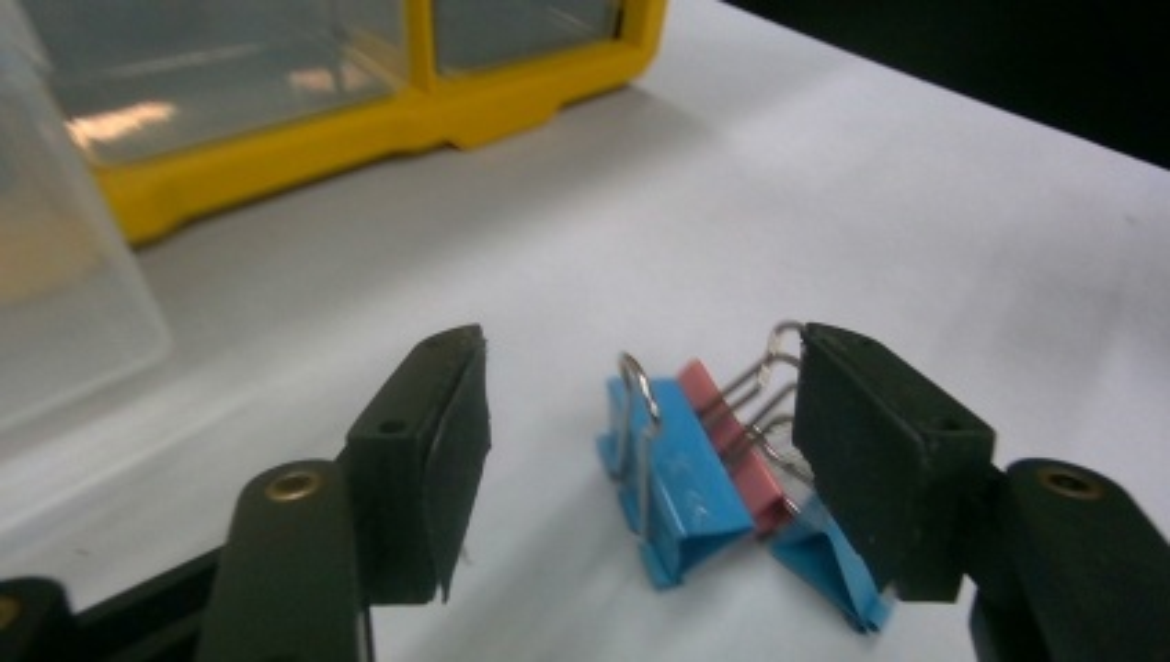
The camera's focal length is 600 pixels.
nearer item, the blue binder clip at <688, 517> vs the yellow organiser at <230, 97> = blue binder clip
the blue binder clip at <688, 517> longest dimension (cm) = 4.6
